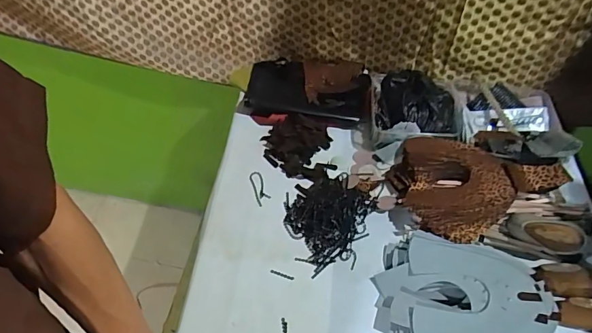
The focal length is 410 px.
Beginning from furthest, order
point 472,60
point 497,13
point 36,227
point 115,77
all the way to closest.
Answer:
1. point 115,77
2. point 472,60
3. point 497,13
4. point 36,227

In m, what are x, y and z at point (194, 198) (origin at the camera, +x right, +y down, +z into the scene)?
(-0.382, 0.118, 1.499)

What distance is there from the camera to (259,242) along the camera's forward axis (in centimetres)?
67.6

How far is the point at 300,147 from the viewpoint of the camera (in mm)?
792

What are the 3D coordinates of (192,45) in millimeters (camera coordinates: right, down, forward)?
(-258, -298, 1011)

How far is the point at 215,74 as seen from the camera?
1042mm

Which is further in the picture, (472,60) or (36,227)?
(472,60)

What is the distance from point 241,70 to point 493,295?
0.736m

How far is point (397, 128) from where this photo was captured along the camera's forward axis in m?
0.789

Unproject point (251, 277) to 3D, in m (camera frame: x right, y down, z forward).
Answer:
(-0.072, 0.176, 0.638)

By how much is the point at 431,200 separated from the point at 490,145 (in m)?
0.187

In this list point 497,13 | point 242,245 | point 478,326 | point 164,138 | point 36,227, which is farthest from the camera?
point 164,138

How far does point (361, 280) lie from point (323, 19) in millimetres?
574

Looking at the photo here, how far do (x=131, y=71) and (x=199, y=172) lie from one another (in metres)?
0.411

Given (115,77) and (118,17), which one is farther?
(115,77)

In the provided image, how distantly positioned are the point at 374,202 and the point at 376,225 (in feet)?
0.144

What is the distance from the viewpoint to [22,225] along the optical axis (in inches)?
11.87

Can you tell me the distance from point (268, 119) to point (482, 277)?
476 millimetres

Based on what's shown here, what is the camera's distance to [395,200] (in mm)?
753

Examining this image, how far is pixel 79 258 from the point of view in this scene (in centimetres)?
34.7

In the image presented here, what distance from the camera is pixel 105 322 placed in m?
0.376

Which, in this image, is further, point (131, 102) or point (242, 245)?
point (131, 102)

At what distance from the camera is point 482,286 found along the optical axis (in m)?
0.610
